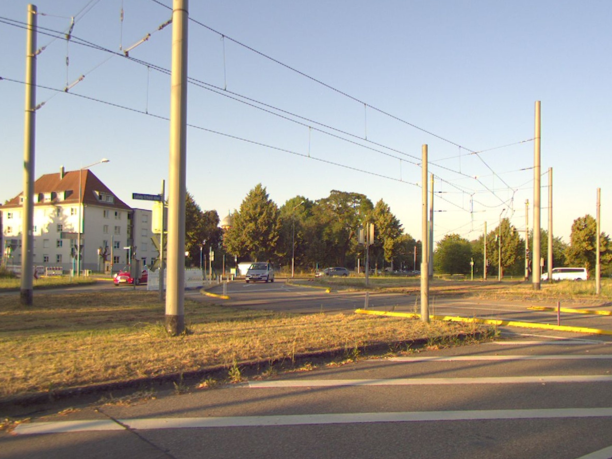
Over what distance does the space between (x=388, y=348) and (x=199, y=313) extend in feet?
19.1

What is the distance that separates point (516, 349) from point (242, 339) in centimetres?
425

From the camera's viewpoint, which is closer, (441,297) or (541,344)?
(541,344)

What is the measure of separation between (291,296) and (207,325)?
811cm

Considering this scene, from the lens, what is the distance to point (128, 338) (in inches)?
293

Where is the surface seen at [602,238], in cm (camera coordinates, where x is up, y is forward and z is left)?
(-142, 8235, -4576)

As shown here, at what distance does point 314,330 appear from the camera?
7.93m

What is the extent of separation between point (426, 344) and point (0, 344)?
6.60 metres

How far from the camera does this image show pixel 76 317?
36.1ft

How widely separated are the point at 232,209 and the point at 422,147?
59.9 m

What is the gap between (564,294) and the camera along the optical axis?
18867mm

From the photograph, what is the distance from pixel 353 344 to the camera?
7.50 metres

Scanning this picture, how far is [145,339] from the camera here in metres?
7.35

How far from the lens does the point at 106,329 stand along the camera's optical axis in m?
9.27

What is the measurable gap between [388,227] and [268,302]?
209ft

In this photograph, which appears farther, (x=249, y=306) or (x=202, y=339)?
(x=249, y=306)

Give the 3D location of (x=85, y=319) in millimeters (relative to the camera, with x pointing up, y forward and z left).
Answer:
(-1879, 10697, 4819)

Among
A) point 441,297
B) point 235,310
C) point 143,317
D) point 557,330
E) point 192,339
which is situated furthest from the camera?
point 441,297

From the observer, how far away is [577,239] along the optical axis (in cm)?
7424

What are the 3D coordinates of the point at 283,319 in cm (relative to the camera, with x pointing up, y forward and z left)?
(-178, 1034, 48)

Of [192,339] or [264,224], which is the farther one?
[264,224]

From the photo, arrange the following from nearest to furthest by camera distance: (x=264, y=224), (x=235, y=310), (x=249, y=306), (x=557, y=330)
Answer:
(x=557, y=330), (x=235, y=310), (x=249, y=306), (x=264, y=224)

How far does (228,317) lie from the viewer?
452 inches
